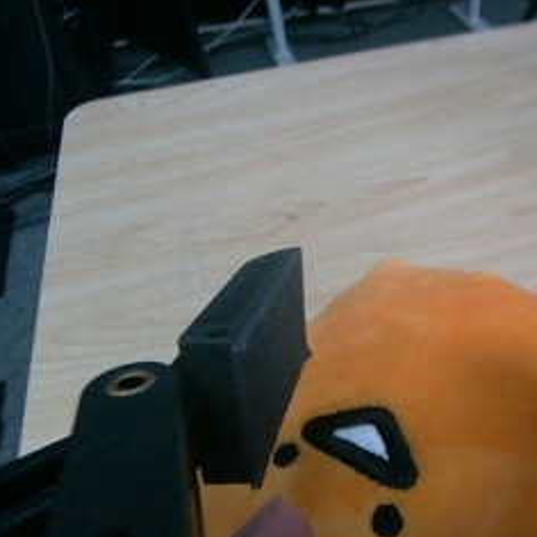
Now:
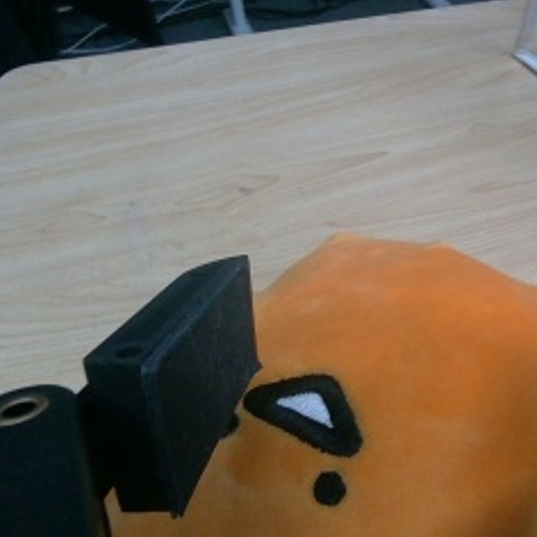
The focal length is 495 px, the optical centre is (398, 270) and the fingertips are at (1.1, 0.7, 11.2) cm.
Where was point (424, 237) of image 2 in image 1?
[467, 262]
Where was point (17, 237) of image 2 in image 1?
[82, 264]
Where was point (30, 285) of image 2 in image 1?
[94, 309]
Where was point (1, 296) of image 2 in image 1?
[68, 320]
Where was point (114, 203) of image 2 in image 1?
[170, 230]
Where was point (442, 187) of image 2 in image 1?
[484, 211]
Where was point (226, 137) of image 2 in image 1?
[274, 165]
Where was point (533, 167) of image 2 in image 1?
out of view
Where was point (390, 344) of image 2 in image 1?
[442, 375]
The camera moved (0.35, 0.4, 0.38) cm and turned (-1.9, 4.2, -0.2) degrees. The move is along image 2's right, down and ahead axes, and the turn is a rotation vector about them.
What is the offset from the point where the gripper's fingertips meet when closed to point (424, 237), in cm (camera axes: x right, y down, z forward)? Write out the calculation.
Same point in image 1: (467, 262)
Lens distortion: small
With the camera's turn undone = (467, 262) rotated by (1.9, -4.2, 0.2) degrees = (430, 246)
Disparity in y = 246 - 237 = 9 px, too small to triangulate
Depth by eye: about 27.5 cm
Right of the camera = (x - centre x) * depth / focal length = (424 - 398) * 27.5 / 495 = 1.4 cm
Down from the camera = (y - centre y) * depth / focal length = (237 - 270) * 27.5 / 495 = -1.8 cm
Offset = (right, down, depth) - fingertips = (1.4, -1.8, 27.5) - (1.1, 0.7, 11.2) = (0.3, -2.5, 16.3) cm
Between the fingers? no
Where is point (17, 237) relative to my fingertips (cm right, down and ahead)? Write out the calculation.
Same point in image 1: (82, 264)
Lens distortion: small, but there's too little parallax to triangulate reliably
Depth by eye: about 26.2 cm
Right of the camera: about -20.4 cm
Down from the camera: about -1.8 cm
Offset = (right, down, depth) - fingertips = (-20.4, -1.8, 26.2) - (1.1, 0.7, 11.2) = (-21.5, -2.5, 15.0) cm
Between the fingers? no
